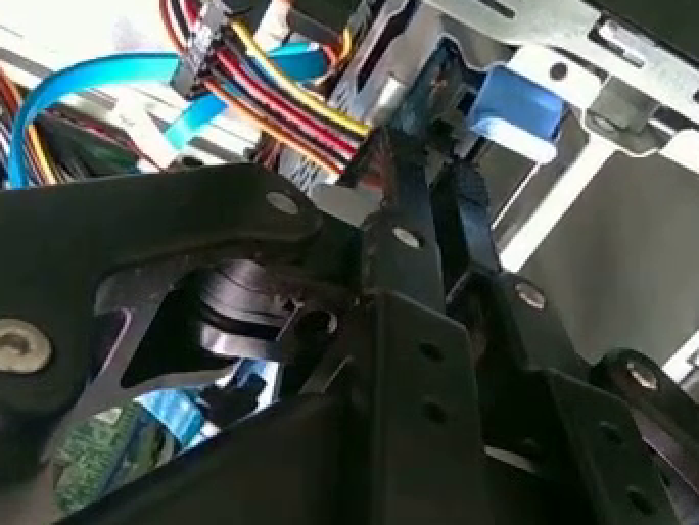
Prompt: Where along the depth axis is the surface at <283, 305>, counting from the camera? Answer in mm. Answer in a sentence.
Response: The surface at <283, 305> sits 110 mm from the camera.

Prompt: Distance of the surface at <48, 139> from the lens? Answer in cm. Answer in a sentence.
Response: Measured from the camera, the surface at <48, 139> is 25.6 cm away.

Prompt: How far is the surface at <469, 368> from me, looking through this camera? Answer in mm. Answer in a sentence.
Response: The depth of the surface at <469, 368> is 91 mm.

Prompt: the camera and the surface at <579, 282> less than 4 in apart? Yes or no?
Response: no

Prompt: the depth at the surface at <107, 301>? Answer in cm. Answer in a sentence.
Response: From the viewpoint of this photo, the surface at <107, 301> is 8.6 cm away.

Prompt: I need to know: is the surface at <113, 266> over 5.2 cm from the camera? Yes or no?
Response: yes

